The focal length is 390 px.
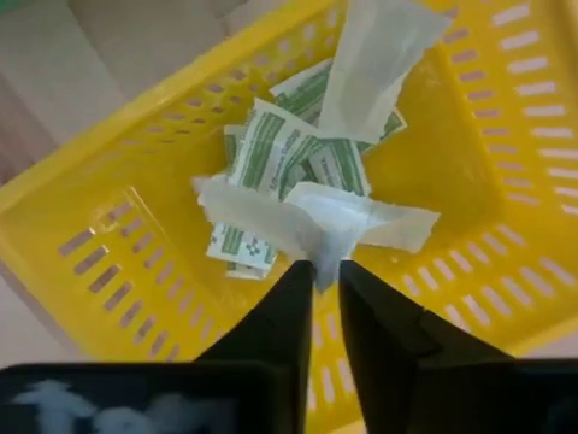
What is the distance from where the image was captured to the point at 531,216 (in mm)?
140

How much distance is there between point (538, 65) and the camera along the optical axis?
10.1 cm

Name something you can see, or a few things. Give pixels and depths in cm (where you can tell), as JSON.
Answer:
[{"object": "yellow basket", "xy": [538, 261], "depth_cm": 12.9}, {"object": "pale strip packet", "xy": [326, 229]}]

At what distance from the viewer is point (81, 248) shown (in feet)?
0.393

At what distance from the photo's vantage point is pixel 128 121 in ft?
0.295

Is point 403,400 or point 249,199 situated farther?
point 249,199

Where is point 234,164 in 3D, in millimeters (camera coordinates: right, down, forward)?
(-19, -18, 137)

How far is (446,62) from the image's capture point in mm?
136

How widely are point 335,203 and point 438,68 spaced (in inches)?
2.38

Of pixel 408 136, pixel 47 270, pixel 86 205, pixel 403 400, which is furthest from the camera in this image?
pixel 408 136

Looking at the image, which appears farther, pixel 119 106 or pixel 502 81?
pixel 119 106

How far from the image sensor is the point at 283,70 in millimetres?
125

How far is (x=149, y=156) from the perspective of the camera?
138 millimetres

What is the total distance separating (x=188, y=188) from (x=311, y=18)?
8.5 centimetres

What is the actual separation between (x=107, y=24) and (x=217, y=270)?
0.099 meters

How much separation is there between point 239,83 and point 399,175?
0.073 metres

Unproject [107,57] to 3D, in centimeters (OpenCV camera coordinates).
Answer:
(-6.4, -5.7, 14.0)

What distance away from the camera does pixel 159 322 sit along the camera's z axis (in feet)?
0.447
